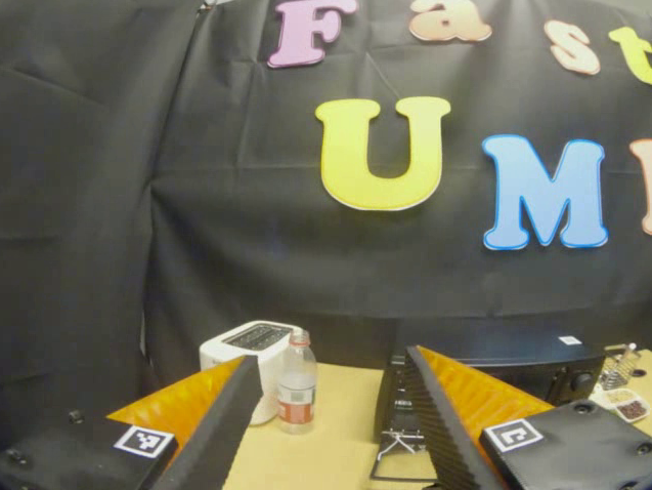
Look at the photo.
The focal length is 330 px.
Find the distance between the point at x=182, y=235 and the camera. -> 35.3 in
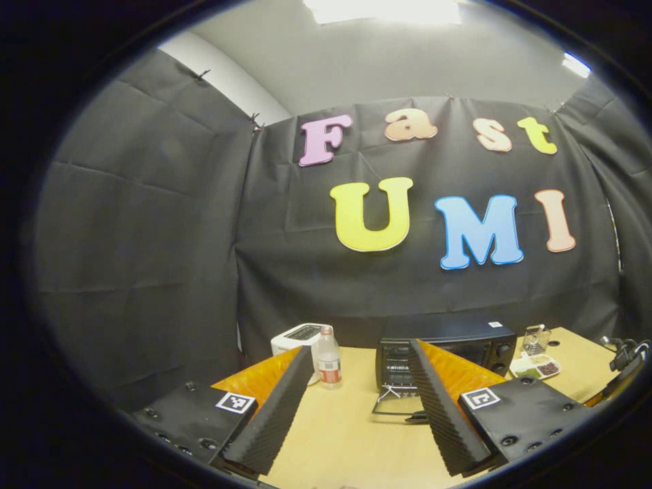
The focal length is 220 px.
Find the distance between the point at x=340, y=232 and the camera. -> 35.3 in
